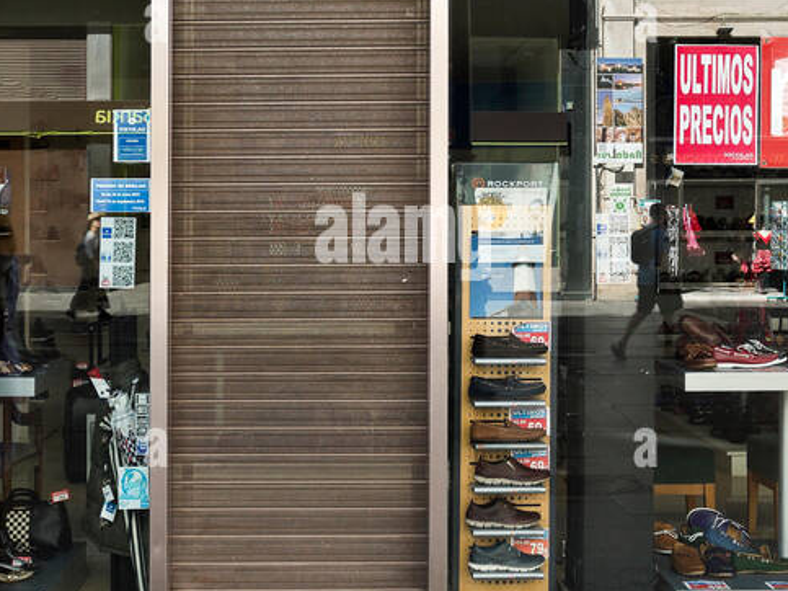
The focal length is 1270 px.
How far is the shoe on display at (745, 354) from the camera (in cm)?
606.2
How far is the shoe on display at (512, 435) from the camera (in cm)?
580.1
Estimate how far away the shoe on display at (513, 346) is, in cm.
580.9
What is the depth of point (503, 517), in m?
5.762
